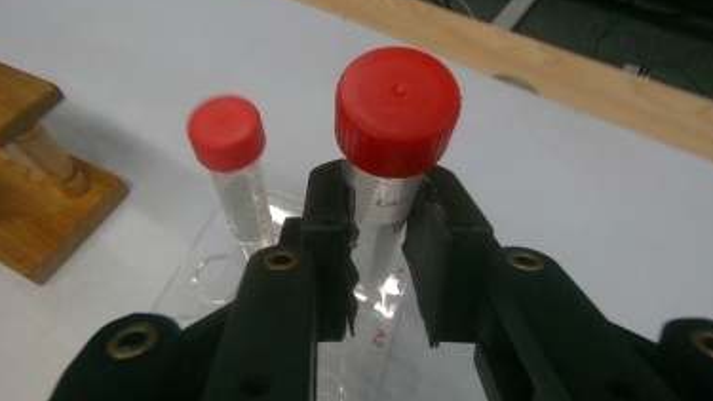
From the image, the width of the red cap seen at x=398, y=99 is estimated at 1.6 cm.
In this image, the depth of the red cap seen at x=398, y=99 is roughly 5.5 cm.
